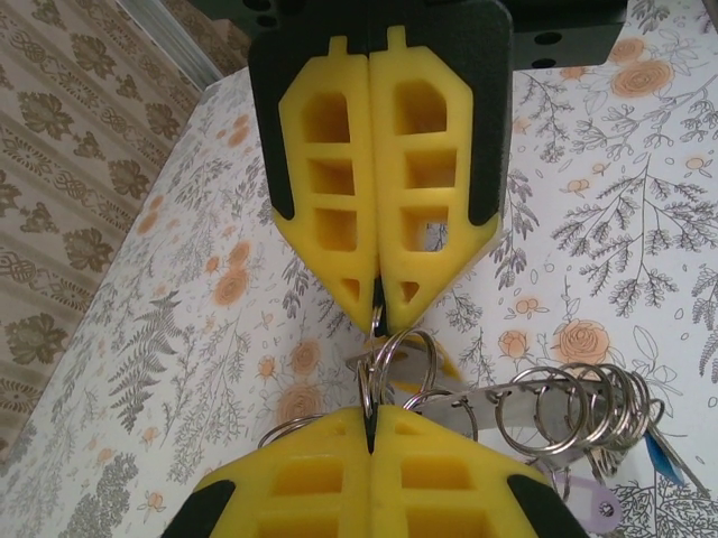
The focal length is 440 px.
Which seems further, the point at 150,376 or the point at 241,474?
the point at 150,376

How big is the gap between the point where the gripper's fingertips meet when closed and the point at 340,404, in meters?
0.225

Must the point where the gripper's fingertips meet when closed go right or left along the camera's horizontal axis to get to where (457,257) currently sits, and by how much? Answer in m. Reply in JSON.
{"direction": "right", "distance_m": 0.018}

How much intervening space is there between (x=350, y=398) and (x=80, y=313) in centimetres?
49.4

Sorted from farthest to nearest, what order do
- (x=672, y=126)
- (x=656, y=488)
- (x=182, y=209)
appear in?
(x=182, y=209) > (x=672, y=126) > (x=656, y=488)

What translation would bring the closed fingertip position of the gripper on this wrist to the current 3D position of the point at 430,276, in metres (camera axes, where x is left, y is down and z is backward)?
(-0.013, -0.033, 0.000)

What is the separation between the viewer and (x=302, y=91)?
89 millimetres

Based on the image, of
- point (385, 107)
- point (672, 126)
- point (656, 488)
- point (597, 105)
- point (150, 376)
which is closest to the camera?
point (385, 107)

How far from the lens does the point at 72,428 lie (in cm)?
45.4

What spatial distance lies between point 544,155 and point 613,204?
7.2 centimetres

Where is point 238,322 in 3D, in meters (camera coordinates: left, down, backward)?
(0.117, 0.050, -0.412)

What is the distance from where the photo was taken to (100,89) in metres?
0.685

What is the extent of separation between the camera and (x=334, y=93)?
8.8cm

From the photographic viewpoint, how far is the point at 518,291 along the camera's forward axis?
287mm

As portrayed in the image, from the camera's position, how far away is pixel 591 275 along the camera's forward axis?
0.882 ft

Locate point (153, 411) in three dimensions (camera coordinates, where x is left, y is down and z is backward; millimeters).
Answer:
(195, 133, -404)

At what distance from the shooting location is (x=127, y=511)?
35.3cm

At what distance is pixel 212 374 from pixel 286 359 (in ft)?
0.272

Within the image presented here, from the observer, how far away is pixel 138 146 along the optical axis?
730 millimetres

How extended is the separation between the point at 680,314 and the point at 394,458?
0.234 meters

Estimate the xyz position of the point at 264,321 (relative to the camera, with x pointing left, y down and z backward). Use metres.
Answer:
(0.089, 0.046, -0.395)

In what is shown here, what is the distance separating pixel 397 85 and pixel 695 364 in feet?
0.743

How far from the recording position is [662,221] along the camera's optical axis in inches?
10.43

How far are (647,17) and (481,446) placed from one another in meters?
0.433

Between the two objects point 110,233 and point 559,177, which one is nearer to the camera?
point 559,177

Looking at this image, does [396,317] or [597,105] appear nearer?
[396,317]

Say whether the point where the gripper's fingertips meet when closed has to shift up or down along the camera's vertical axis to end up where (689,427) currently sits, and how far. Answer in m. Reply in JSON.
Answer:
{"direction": "down", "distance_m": 0.041}
